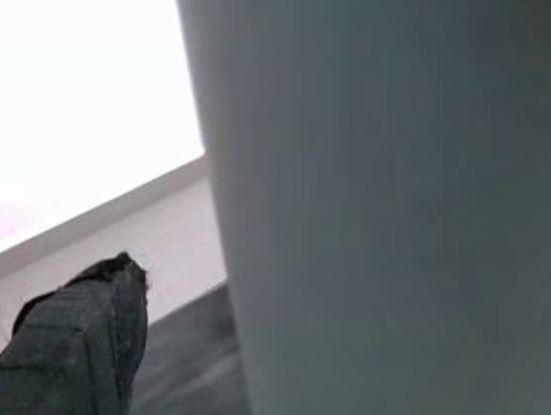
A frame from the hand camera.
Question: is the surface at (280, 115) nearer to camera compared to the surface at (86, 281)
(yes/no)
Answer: Yes

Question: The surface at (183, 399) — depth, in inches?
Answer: Looks like 8.2 inches.

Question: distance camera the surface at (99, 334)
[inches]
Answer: 3.1 inches or so.

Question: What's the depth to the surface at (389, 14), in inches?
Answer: Somewhere near 1.3 inches.

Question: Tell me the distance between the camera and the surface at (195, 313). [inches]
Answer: Roughly 9.6 inches from the viewpoint.

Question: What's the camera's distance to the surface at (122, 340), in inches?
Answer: Its depth is about 3.3 inches.

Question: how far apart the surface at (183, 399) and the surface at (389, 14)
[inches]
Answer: Just about 7.8 inches.

